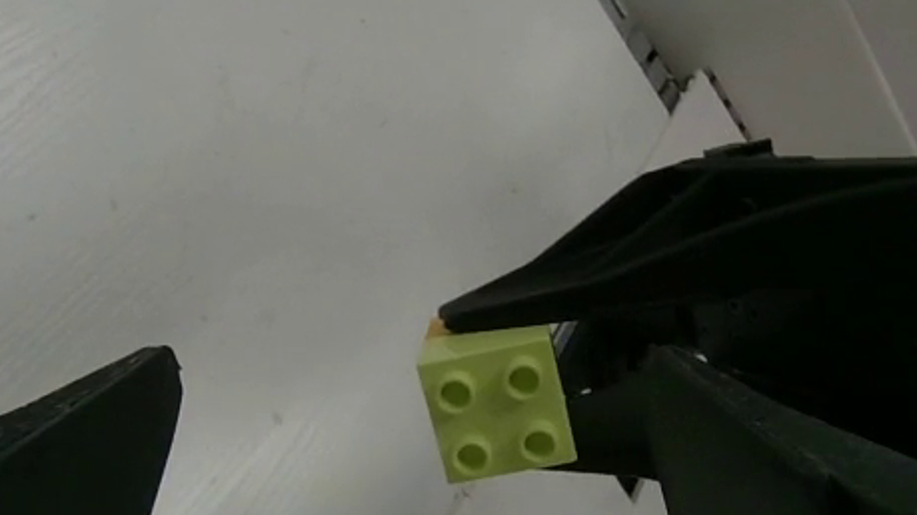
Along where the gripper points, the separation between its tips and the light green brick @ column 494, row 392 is 1.1 cm.
